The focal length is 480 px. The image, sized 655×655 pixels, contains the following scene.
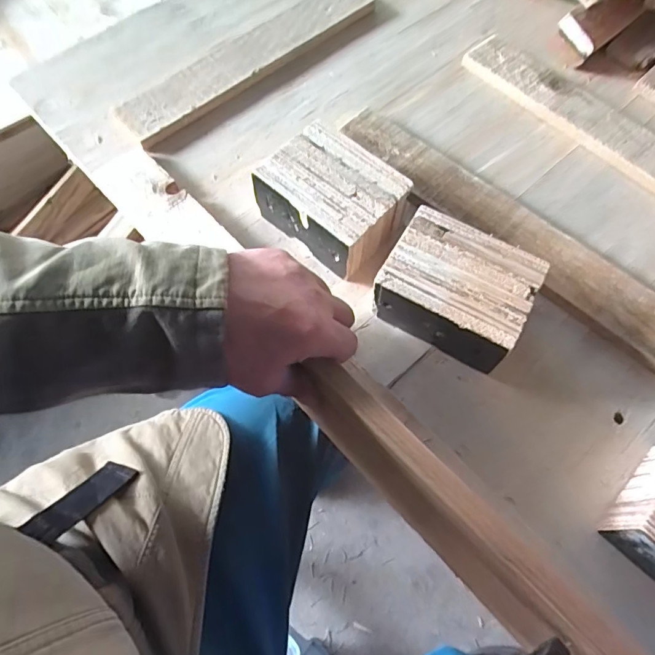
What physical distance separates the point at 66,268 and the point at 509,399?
0.35 metres

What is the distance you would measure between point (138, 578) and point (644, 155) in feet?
2.06

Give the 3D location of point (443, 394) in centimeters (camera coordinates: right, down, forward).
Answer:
(10.0, 5.7, 40.7)

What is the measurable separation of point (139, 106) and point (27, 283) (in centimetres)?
34.7

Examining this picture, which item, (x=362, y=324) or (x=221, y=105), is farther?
(x=221, y=105)

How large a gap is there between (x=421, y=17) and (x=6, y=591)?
0.78m

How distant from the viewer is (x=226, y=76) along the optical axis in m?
0.57

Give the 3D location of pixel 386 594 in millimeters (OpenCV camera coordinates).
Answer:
(115, 516, 921)

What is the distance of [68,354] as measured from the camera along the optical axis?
0.925 ft

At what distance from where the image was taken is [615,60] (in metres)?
0.61

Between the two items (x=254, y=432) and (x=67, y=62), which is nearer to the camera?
(x=254, y=432)

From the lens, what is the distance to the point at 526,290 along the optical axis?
386 millimetres

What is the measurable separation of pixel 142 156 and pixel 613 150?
1.682ft

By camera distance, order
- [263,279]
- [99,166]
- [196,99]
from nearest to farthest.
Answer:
[263,279]
[99,166]
[196,99]

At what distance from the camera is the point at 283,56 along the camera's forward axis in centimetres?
60.6

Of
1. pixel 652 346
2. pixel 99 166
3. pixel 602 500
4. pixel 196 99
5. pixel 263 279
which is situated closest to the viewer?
pixel 263 279

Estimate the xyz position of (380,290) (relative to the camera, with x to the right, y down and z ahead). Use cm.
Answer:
(4.4, -3.0, 39.3)

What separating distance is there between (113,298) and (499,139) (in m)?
0.46

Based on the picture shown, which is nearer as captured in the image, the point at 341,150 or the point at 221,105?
the point at 341,150

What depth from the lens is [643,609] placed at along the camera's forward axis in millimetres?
339

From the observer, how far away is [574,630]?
276mm

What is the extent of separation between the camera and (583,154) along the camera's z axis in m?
0.54

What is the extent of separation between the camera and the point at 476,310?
0.38m
